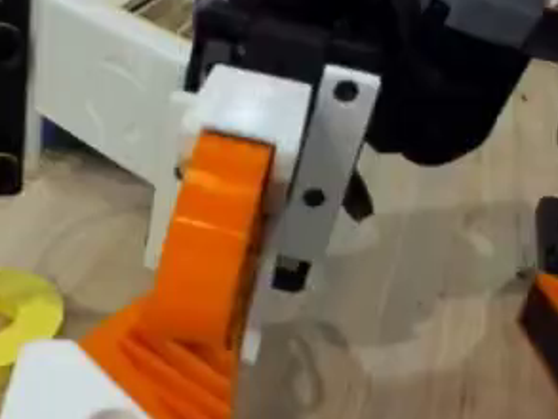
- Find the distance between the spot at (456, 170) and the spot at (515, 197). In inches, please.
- 2.3 inches
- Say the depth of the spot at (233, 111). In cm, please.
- 20.2 centimetres
